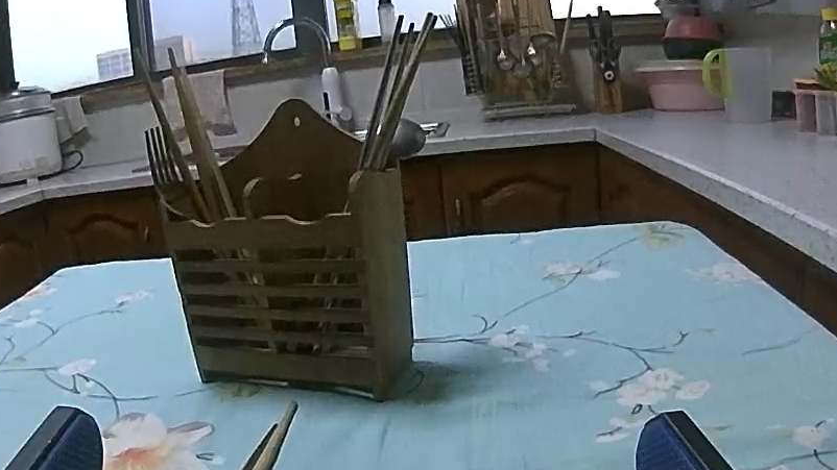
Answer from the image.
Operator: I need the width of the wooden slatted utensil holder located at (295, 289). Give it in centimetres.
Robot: 15.7 cm
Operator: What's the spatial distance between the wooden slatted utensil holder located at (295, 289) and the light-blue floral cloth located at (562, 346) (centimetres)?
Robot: 18.2 cm
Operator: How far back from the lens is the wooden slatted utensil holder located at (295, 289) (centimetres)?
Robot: 39.0 cm
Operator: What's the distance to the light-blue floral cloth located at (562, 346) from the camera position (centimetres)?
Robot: 41.6 cm
